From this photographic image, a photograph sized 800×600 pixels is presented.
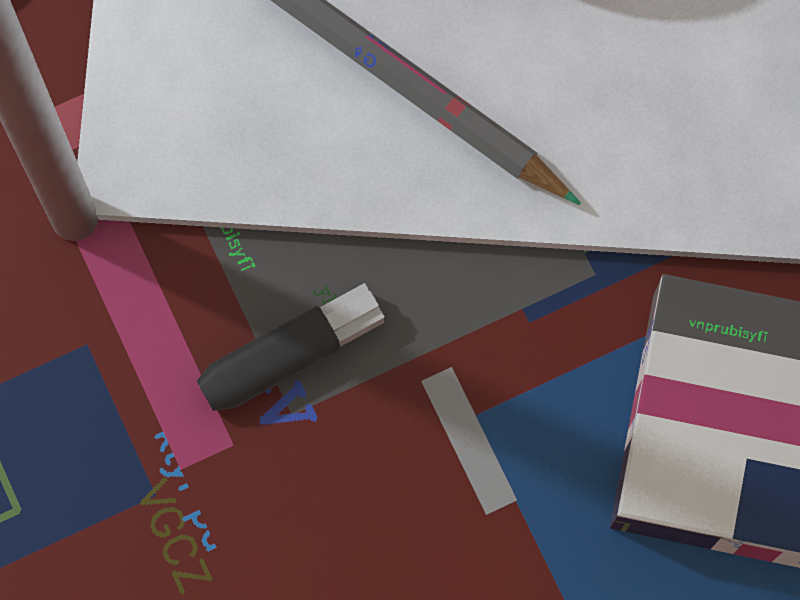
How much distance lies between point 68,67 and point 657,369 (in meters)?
0.197

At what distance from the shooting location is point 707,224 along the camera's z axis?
70.5 centimetres

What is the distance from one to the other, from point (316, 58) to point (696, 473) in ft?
0.546

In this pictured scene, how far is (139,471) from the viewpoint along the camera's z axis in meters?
0.693

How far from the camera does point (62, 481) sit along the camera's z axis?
2.272 feet

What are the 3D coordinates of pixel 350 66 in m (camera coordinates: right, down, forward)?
(-0.015, -0.069, 0.715)

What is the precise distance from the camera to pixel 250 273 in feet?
2.321

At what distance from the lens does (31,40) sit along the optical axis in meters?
0.724

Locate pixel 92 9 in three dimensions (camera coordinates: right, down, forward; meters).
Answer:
(-0.092, -0.087, 0.727)

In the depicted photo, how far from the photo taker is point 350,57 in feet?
2.331

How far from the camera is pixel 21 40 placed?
1.835 ft

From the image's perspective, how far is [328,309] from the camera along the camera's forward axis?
69.5 centimetres

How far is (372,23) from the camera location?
71.9 cm

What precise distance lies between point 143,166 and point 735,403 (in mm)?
184

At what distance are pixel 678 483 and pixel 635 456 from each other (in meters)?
0.014

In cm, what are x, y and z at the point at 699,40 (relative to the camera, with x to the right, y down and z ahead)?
(8.9, -7.7, 71.8)

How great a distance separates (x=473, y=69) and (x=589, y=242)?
0.204ft

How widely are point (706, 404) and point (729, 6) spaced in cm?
12.6
